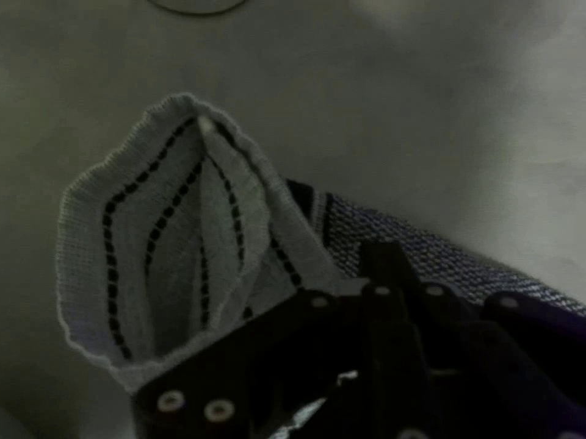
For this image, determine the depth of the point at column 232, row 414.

Roughly 0.086 meters

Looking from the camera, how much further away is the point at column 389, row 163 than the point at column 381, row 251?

Roughly 0.080 meters

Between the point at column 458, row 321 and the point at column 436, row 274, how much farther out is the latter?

Roughly 0.106 meters

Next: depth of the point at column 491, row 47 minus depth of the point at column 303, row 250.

Roughly 0.076 meters

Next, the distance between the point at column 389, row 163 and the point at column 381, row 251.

Roughly 0.093 meters

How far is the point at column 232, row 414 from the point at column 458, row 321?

Roughly 0.056 meters

